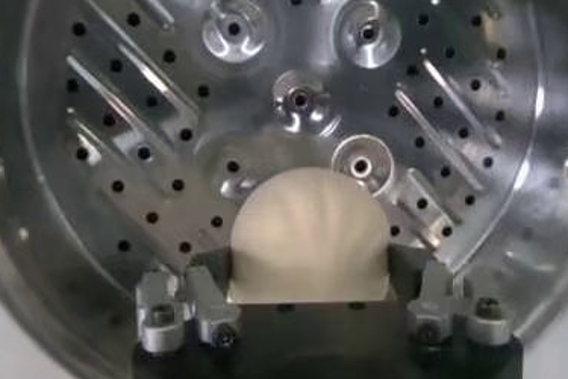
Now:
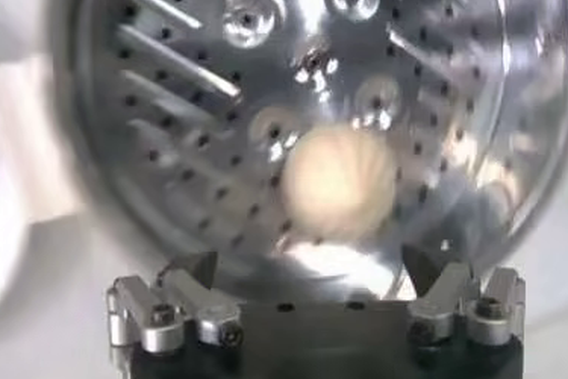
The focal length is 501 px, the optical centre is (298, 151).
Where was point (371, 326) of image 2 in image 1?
on the gripper
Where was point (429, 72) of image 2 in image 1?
[432, 147]
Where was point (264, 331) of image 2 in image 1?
on the gripper
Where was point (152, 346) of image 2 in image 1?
on the gripper
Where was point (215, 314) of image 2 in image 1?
on the gripper
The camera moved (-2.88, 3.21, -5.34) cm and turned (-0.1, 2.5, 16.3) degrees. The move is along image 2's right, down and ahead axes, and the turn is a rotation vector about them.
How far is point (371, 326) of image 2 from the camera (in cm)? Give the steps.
In image 1: it moves with the camera, so can't triangulate
Depth ≈ 15.5 cm
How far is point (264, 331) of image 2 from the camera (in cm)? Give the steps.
In image 1: it moves with the camera, so can't triangulate
Depth ≈ 15.2 cm
